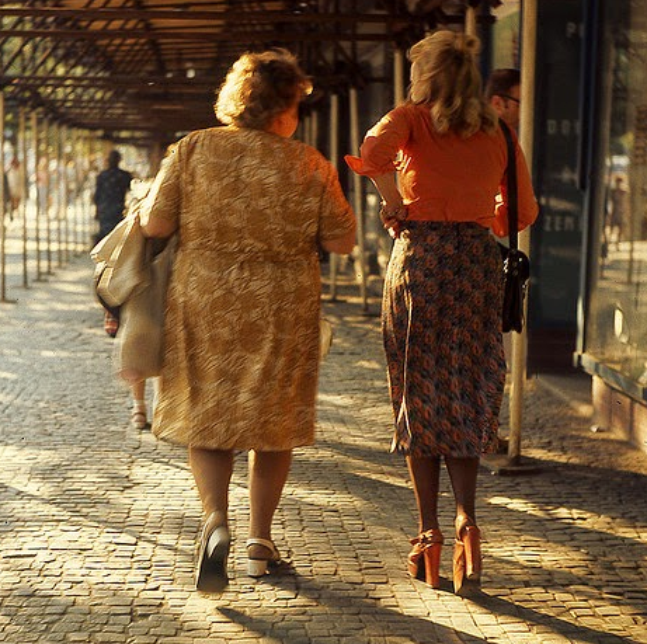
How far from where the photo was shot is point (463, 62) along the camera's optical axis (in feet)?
18.1

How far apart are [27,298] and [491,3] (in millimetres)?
10749

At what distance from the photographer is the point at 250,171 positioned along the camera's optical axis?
5.37 metres

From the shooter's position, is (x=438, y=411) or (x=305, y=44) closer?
(x=438, y=411)

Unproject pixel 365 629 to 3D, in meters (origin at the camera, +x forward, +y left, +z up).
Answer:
(5.01, -0.13, -0.99)

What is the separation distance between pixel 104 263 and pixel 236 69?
0.85 meters

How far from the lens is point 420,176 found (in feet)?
18.1

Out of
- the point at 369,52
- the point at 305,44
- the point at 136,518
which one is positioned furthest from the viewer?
the point at 369,52

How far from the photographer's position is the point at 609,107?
9.23m

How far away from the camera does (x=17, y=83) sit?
54.5 ft

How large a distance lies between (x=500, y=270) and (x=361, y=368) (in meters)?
6.24

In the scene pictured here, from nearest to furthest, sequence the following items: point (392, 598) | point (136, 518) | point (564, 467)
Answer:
point (392, 598), point (136, 518), point (564, 467)

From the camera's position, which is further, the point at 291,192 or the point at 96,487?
the point at 96,487

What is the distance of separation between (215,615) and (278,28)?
411 inches

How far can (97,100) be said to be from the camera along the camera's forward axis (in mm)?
25004

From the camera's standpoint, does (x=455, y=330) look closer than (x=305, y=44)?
Yes

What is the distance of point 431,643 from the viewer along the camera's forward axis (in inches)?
192

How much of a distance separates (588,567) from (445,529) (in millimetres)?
775

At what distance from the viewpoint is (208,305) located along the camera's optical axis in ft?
17.9

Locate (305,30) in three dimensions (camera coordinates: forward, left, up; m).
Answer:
(16.72, 0.20, 3.14)

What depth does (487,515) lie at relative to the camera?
6.77m

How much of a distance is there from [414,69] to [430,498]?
5.10 ft

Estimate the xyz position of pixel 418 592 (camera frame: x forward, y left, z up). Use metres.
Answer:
(5.48, -0.33, -0.95)
